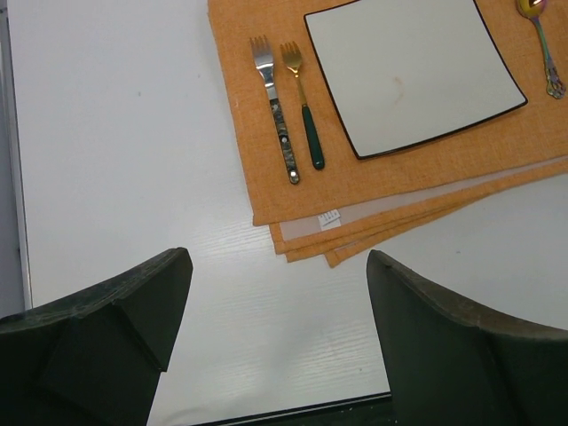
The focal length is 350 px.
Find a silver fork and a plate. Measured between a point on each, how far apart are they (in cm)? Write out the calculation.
Silver fork: at (259, 43), depth ≈ 46.0 cm
Plate: at (414, 70), depth ≈ 44.4 cm
Offset across the image ≈ 20.6 cm
Depth offset = 46.0 − 44.4 = 1.6 cm
Straight-line distance = √(offset across the image² + depth offset²) = √(20.6² + 1.6²) = 20.7 cm
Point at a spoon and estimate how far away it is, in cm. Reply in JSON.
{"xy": [531, 13], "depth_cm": 44.1}
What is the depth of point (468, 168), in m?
0.42
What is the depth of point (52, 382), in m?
0.07
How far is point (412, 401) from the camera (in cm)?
9.3
